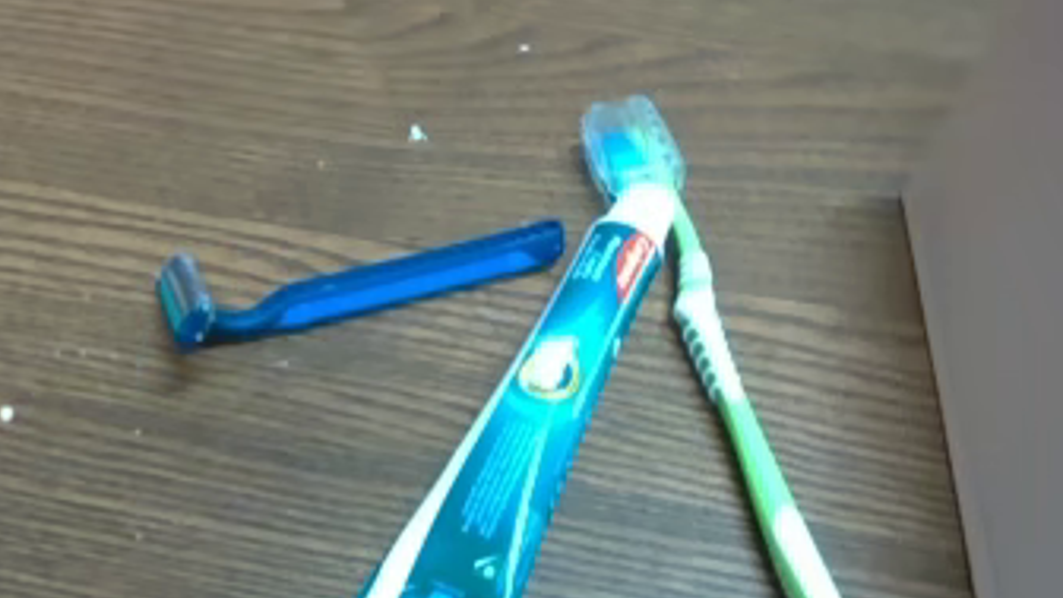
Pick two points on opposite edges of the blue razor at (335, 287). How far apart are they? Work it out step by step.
Actual size ≈ 10.8 cm
Endpoints: (161, 304), (545, 268)
Apparent size = √((545 - 161)² + (304 - 268)²) = 386 px
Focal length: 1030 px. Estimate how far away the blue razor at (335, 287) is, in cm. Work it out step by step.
Distance from the camera = focal length · actual size / apparent size = 1030 · 10.8 / 386 = 28.8 cm
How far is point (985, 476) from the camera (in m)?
0.243
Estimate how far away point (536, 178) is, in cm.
32.3
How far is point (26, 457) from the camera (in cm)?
24.8
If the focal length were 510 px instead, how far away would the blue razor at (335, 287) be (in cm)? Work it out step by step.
Distance from the camera = focal length · actual size / apparent size = 510 · 10.8 / 386 = 14.3 cm
